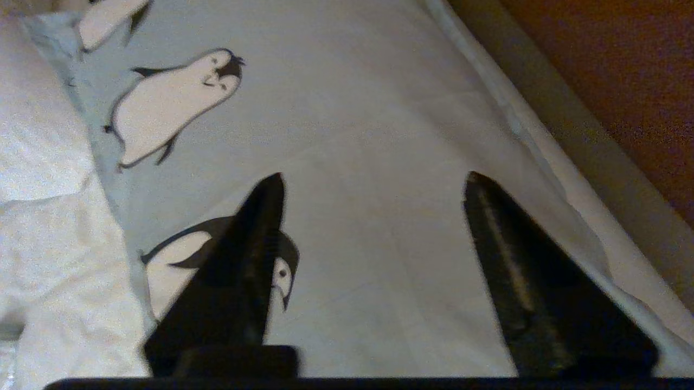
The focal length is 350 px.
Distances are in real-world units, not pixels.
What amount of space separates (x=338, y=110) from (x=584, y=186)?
0.836 ft

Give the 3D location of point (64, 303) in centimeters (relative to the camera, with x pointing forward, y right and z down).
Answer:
(46.1, -37.7, 13.9)

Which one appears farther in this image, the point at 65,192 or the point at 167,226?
the point at 65,192

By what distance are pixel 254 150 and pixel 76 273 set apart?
1.371 feet

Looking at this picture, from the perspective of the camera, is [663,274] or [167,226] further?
[663,274]

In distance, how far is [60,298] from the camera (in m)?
0.464

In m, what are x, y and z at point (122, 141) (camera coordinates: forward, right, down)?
(0.270, -0.176, -0.044)

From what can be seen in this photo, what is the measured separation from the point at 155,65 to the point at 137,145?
64 mm

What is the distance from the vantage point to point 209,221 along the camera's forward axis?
0.222 m

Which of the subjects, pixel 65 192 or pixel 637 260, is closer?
pixel 637 260

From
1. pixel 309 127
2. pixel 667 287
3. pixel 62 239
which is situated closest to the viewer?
pixel 309 127

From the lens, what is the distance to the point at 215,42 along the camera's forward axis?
252mm

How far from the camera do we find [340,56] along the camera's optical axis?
235 mm

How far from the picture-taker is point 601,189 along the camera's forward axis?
32.3 centimetres

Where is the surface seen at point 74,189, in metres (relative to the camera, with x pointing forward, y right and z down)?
(0.503, -0.397, -0.013)

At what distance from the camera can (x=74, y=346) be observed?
0.441 metres

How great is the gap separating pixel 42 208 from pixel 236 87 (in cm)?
46.5

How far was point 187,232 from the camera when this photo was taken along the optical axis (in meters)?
0.226

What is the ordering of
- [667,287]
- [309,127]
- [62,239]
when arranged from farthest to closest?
1. [62,239]
2. [667,287]
3. [309,127]

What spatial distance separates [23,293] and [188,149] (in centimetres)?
43.7

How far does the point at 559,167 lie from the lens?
336 millimetres

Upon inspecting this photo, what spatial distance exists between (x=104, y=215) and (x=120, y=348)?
0.608 ft

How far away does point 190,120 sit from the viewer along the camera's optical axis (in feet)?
0.800
